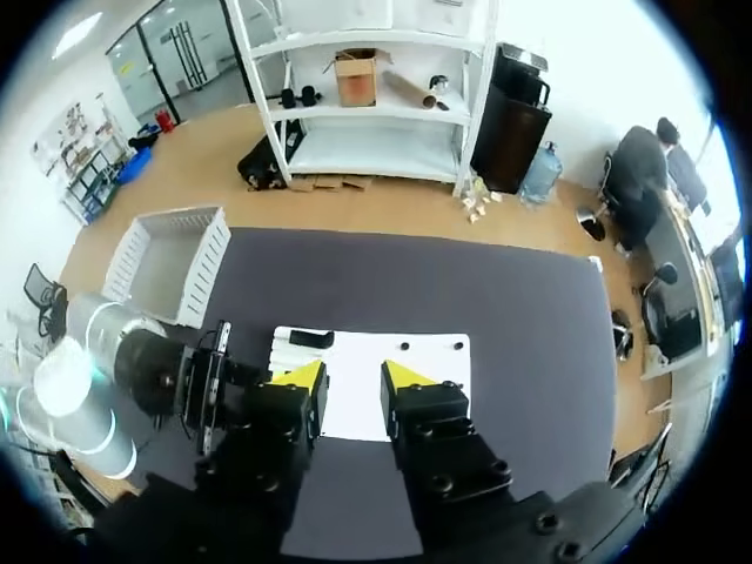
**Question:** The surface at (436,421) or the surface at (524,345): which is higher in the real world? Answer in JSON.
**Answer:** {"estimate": "surface at (436,421)"}

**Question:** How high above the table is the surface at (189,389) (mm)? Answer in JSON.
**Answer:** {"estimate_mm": 177}

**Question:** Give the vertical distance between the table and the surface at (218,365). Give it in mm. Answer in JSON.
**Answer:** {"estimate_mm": 172}

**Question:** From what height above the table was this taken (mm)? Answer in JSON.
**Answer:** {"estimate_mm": 361}

